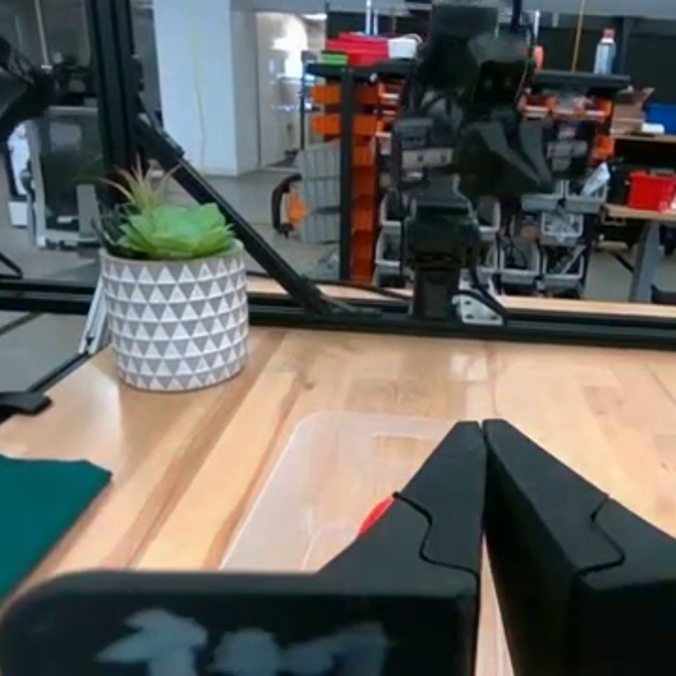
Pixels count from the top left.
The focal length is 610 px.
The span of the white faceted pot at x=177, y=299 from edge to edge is 12.8 cm.
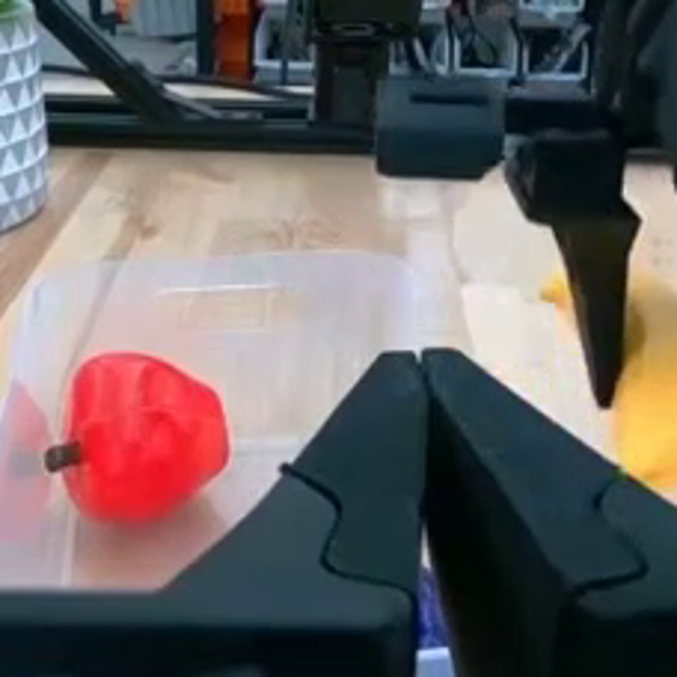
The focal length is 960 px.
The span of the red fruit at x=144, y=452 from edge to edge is 5.7 cm.
